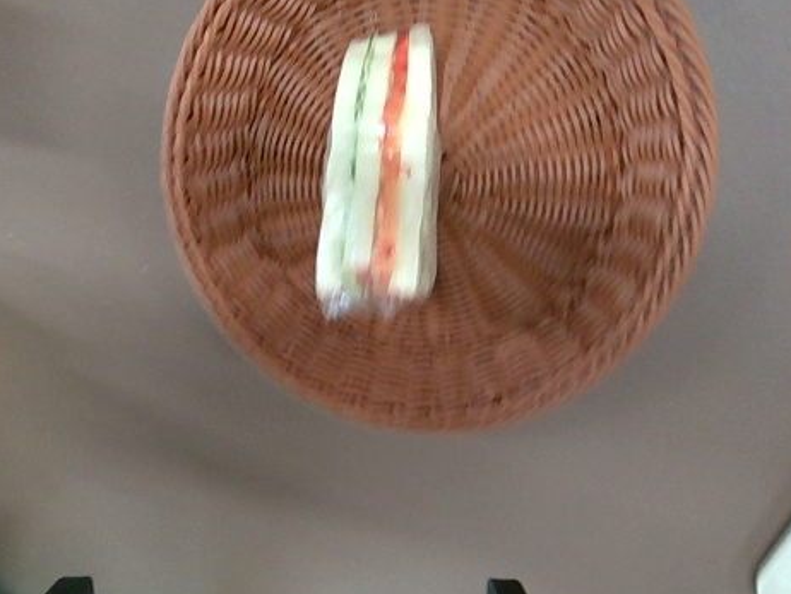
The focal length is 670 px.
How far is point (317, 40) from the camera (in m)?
0.38
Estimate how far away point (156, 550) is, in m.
0.58
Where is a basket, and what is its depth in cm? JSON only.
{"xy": [577, 127], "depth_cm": 36.6}
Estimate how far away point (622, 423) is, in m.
0.45
